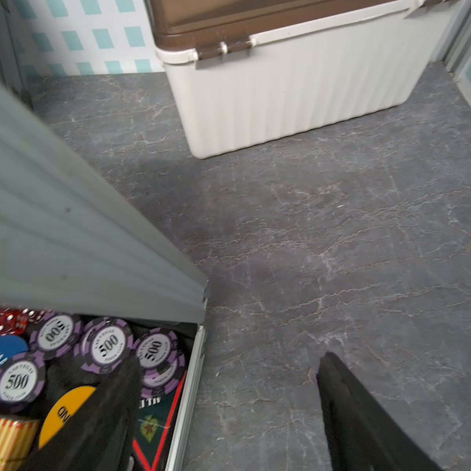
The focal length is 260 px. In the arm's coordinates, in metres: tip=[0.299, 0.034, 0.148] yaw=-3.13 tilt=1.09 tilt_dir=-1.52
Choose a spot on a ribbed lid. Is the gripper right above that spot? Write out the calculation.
Ribbed lid: at (19, 227)
Where the gripper would land: (242, 408)
Gap right in the picture: about -0.033 m
Gap up in the picture: about 0.013 m
Picture right, in the arm's axes = (cos(yaw), sin(yaw)) = (cos(-3.13), sin(-3.13)) = (-1.000, -0.012)
Picture up, in the arm's axes = (-sin(yaw), cos(yaw)) = (0.012, -1.000)
Move = gap right * picture right + gap up * picture up = -0.033 * (-1.000, -0.012) + 0.013 * (0.012, -1.000) = (0.033, -0.013) m
Target = tip + move = (0.299, 0.034) + (0.033, -0.013) = (0.332, 0.021) m
Distance to move = sqrt(0.033^2 + (-0.013)^2) = 0.035 m
Lined up (within 0.02 m)? 0.035 >= 0.02, so no
